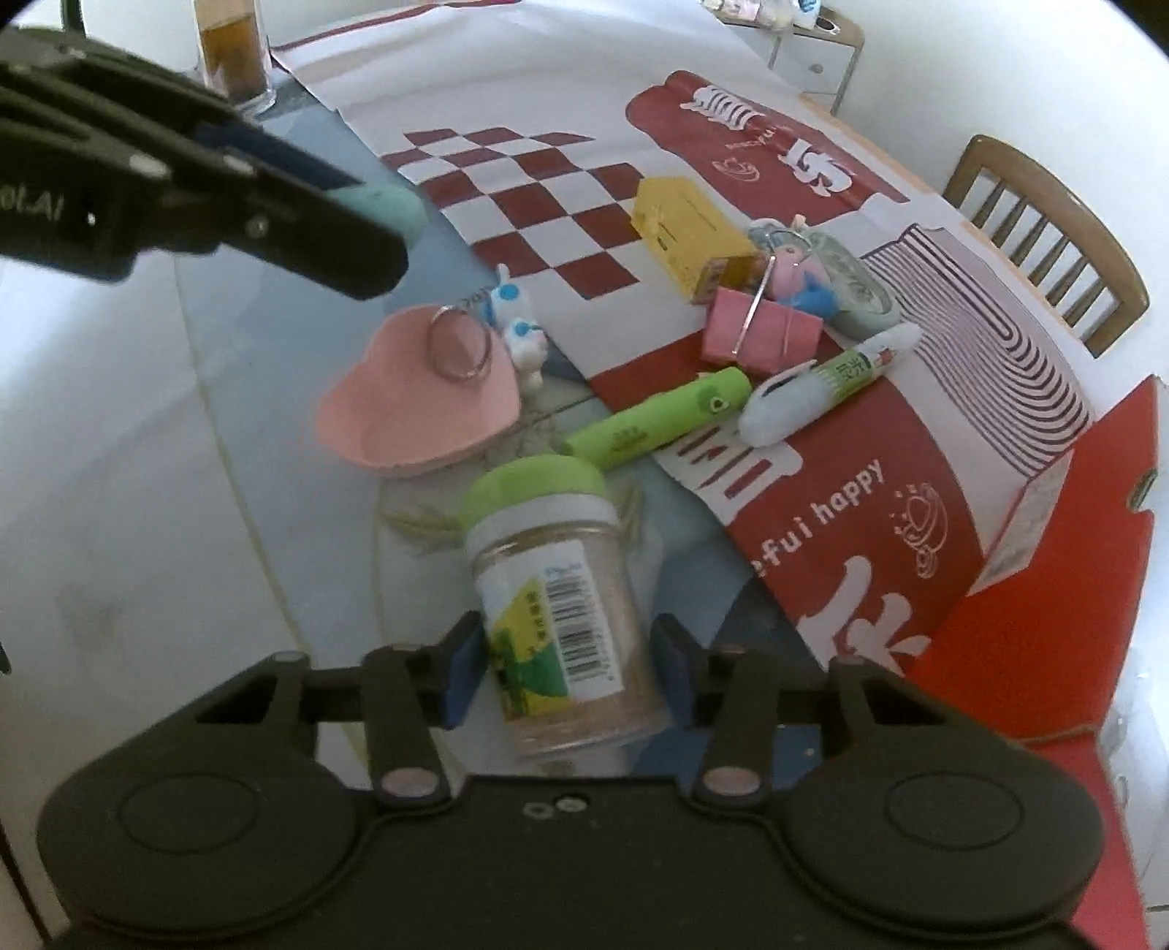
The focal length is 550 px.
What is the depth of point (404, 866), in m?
0.043
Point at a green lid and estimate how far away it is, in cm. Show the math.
Location: (538, 476)
Edges: (462, 502), (597, 469)
Size in pixels = √((597 - 462)² + (502 - 469)²) = 139 px
Real size ≈ 3.5 cm
Distance = focal length · real size / size in pixels = 550 · 3.5 / 139 = 13.8 cm
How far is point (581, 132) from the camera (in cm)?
31.4
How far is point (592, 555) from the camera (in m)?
0.126
